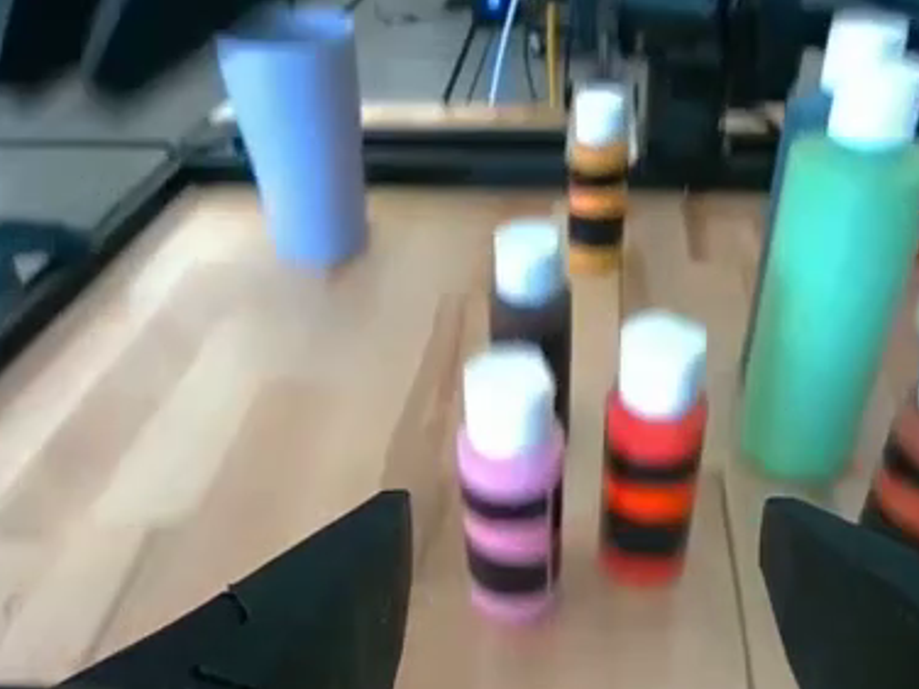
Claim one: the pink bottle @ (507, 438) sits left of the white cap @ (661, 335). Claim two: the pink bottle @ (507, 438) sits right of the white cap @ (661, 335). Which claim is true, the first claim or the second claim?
the first claim
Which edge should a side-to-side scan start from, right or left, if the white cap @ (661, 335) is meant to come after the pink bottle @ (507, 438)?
left
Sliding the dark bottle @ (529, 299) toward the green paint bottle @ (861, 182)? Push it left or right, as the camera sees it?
right
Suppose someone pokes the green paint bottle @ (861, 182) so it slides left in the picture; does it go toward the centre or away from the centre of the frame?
toward the centre
